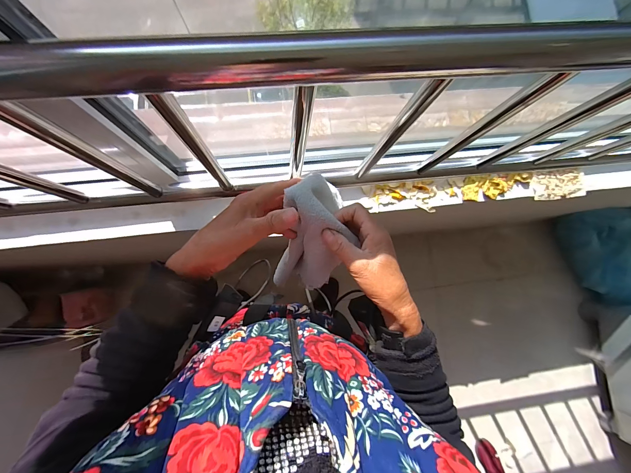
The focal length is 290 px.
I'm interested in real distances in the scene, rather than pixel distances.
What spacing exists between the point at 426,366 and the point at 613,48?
343mm

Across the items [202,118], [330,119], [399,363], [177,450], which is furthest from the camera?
[330,119]

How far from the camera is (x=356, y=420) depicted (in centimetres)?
21.7

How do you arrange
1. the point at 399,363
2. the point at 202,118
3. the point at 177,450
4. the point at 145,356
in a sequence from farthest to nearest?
the point at 202,118 → the point at 399,363 → the point at 145,356 → the point at 177,450

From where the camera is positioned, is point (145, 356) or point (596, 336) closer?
point (145, 356)

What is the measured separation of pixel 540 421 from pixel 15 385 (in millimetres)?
2008

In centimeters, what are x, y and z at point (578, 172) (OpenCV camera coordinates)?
(70.7, -17.2, 78.8)

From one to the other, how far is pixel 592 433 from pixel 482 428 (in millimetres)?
584

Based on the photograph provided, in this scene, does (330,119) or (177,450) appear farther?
(330,119)

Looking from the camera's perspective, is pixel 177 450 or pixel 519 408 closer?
pixel 177 450

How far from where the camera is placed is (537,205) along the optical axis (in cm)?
128.4

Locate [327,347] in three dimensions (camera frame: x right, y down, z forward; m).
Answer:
(0.011, 0.105, 0.278)

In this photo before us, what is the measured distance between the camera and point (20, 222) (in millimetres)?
629

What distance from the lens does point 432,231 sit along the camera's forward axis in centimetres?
137.0

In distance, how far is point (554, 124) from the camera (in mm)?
430

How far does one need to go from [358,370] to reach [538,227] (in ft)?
4.92

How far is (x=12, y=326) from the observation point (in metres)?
0.91

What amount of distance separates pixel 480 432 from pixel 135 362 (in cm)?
156.1

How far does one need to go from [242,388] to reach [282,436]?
0.04 metres

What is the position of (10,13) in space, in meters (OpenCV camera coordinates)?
(-0.252, -0.185, 0.242)

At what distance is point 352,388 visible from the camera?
0.24 metres

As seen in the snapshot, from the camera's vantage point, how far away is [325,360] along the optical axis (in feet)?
0.84

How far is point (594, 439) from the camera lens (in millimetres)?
1410
